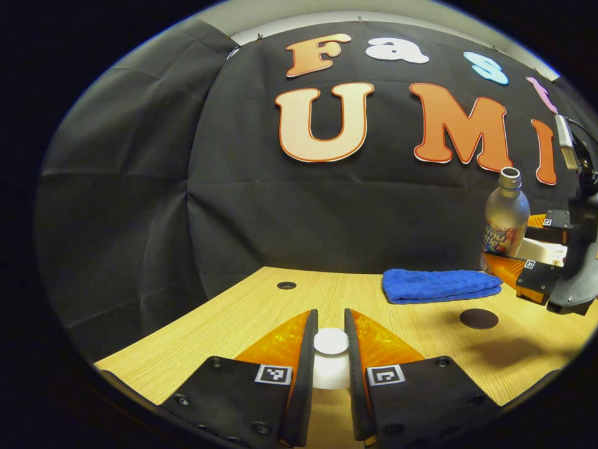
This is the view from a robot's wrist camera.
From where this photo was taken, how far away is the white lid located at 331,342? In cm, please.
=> About 9.5 cm from the camera.
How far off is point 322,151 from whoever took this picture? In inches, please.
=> 22.2 in, roughly.
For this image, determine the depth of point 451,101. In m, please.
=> The depth is 0.362 m.
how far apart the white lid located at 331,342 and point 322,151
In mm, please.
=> Straight line: 576 mm.
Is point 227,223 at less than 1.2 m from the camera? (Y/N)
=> Y
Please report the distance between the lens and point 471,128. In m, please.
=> Maybe 0.355 m.
